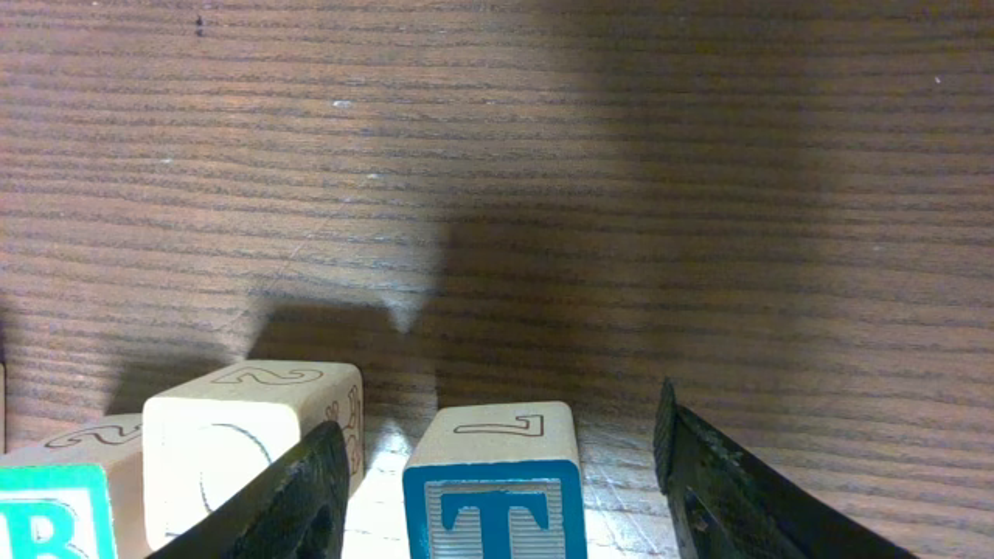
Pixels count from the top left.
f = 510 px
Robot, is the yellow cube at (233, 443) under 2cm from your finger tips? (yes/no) no
